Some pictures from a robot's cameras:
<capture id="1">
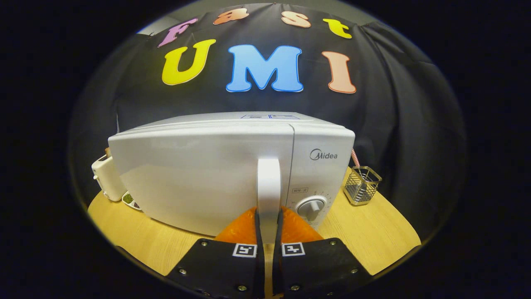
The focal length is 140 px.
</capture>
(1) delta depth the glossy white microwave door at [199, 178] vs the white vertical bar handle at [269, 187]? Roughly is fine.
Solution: Around 22 mm.
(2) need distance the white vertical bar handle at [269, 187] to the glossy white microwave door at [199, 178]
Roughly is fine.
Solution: Around 77 mm.
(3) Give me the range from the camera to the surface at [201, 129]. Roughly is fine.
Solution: Around 112 mm.
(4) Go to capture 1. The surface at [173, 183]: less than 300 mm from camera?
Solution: Yep.
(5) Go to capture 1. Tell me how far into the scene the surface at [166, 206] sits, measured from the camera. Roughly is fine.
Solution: Around 151 mm.
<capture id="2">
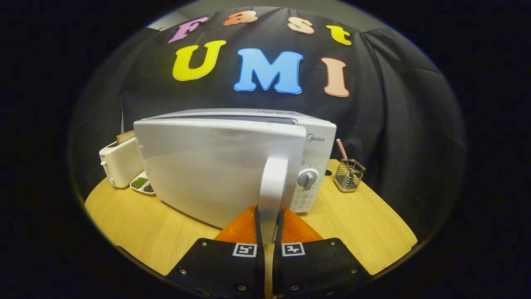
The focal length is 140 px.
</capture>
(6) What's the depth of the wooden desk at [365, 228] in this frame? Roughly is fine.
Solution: Around 229 mm.
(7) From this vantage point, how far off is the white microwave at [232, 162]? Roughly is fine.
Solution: Around 125 mm.
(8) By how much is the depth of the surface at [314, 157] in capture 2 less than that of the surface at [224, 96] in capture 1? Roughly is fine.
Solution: 283 mm.
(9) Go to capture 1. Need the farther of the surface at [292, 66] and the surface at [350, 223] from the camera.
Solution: The surface at [292, 66].
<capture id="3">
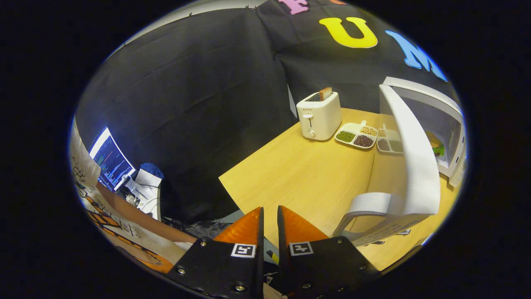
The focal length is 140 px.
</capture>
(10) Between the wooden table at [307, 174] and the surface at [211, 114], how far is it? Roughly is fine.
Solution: Around 594 mm.
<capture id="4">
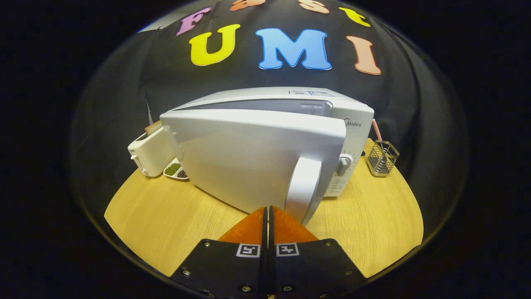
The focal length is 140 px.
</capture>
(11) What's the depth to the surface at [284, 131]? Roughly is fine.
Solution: Around 114 mm.
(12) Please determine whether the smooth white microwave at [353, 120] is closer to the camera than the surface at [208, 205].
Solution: Yep.
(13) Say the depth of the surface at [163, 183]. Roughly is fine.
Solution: Around 353 mm.
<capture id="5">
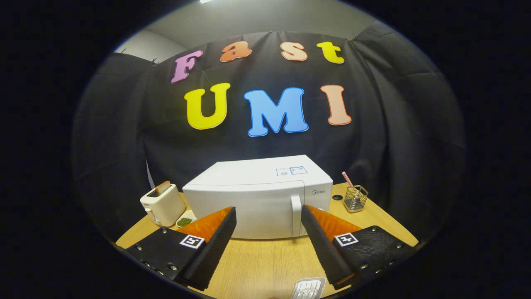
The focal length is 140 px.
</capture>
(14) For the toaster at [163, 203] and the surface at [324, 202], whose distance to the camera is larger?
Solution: The toaster at [163, 203].
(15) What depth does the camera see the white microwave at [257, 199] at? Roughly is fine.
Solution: Around 294 mm.
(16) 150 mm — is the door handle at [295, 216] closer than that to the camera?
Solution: Nope.
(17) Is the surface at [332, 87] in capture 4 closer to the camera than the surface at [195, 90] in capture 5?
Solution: Yep.
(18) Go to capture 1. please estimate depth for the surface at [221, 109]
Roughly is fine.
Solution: Around 521 mm.
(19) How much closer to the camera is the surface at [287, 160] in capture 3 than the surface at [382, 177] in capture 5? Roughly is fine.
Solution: 167 mm.
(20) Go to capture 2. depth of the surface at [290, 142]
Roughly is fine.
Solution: Around 113 mm.
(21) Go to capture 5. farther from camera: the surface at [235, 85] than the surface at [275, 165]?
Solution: Yep.
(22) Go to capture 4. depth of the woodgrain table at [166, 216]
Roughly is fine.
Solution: Around 249 mm.
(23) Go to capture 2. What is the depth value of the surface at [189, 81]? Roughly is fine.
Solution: Around 504 mm.
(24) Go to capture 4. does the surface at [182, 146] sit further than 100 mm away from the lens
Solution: Yep.
